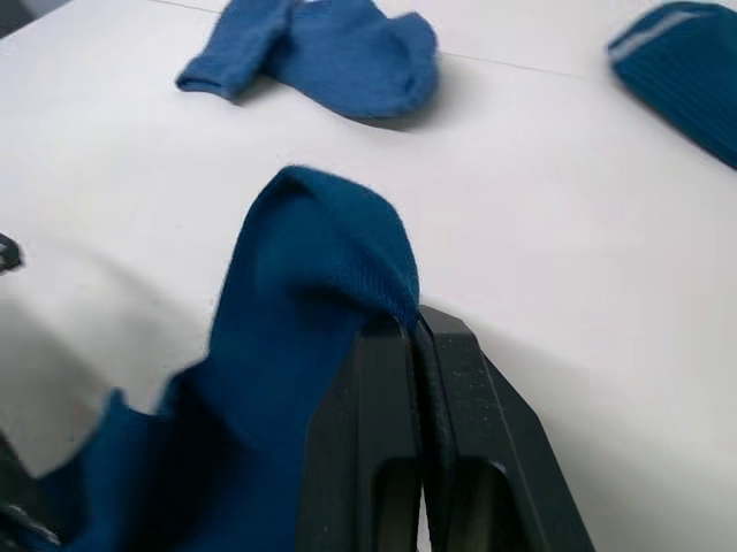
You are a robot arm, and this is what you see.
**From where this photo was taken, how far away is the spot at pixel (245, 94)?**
29.3 centimetres

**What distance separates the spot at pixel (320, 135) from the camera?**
24.6 centimetres

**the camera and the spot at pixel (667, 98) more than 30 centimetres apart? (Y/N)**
N

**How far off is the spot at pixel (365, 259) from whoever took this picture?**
9.2 centimetres

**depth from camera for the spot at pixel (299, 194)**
11.1 centimetres

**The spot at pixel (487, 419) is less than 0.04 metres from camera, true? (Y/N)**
N

